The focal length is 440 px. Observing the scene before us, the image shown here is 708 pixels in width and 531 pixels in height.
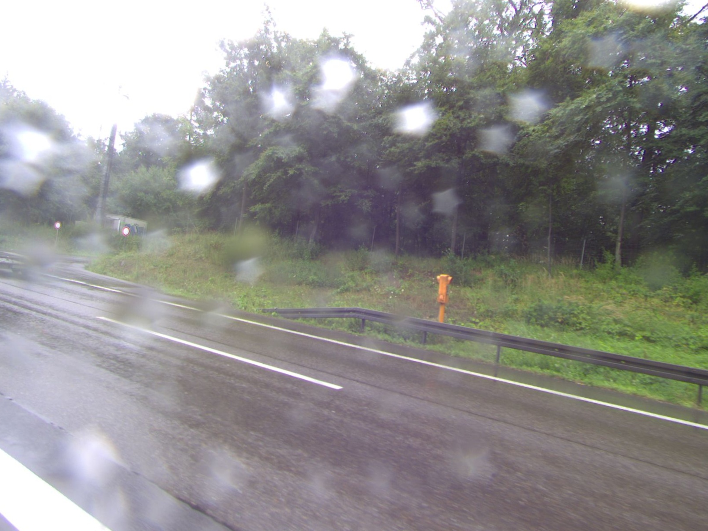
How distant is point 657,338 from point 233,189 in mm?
23174

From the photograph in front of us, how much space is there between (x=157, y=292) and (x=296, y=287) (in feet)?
18.7

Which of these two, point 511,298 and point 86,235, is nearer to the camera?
point 511,298

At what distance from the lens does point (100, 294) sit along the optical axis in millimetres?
13361

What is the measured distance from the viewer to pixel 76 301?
11.3 meters

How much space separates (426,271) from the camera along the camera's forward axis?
61.8 ft

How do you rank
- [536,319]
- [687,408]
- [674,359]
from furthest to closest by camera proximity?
[536,319]
[674,359]
[687,408]

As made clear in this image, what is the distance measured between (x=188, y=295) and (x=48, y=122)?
38.4 meters

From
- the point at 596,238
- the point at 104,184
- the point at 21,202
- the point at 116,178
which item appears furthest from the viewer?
the point at 116,178

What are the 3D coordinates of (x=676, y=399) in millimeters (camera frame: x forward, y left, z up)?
(8711, -6564, -2627)

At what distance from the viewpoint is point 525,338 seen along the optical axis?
10.3 meters

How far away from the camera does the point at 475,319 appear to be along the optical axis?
14126mm

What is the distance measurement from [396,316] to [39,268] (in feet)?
40.4

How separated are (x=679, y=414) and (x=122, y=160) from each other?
7235cm

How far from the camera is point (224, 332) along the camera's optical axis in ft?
30.8

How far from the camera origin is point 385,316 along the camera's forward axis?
12.5 meters

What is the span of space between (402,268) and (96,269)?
16697 millimetres

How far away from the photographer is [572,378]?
31.7ft

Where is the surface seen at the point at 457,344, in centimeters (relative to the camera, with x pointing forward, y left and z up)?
(1219, -291, -214)

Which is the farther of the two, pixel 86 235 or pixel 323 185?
pixel 86 235

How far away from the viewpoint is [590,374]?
10003 mm

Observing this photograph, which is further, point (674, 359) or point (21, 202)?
point (21, 202)

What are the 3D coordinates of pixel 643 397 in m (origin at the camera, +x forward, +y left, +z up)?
(8.81, -5.95, -2.60)
